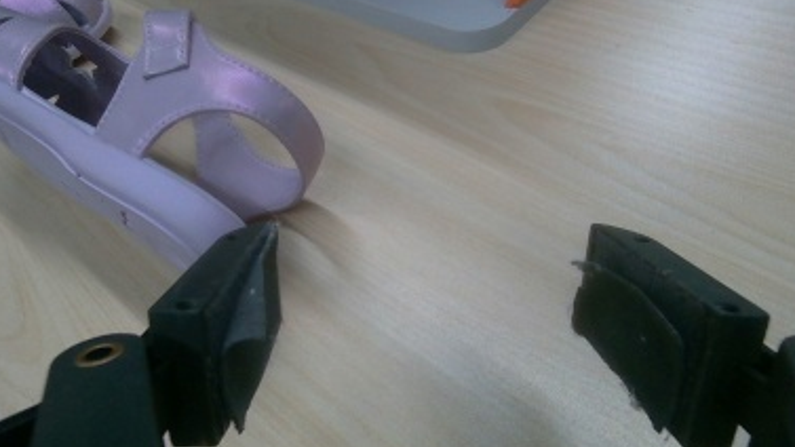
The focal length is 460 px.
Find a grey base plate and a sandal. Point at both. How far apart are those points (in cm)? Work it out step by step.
Grey base plate: at (435, 3), depth ≈ 24.2 cm
Sandal: at (112, 108), depth ≈ 13.3 cm
Offset in the image plane ≈ 13.4 cm
Depth offset = 24.2 - 13.3 = 10.9 cm
Straight-line distance = √(offset in the image plane² + depth offset²) = √(13.4² + 10.9²) = 17.3 cm
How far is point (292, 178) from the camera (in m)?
0.171
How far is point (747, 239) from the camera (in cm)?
14.7
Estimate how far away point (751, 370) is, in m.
0.065
